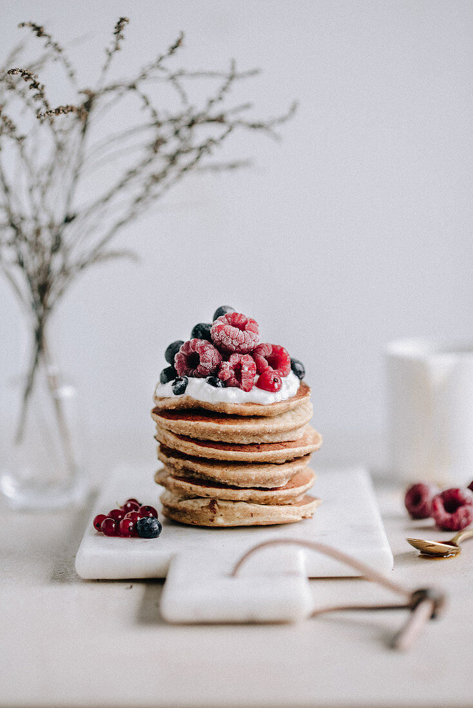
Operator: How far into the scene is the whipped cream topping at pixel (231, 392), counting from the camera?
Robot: 0.505 meters.
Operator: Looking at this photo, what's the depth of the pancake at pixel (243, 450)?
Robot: 0.502 meters.
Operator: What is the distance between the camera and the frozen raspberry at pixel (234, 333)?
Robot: 0.511 meters.
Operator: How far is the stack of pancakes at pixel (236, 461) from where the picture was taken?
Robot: 0.507 meters.
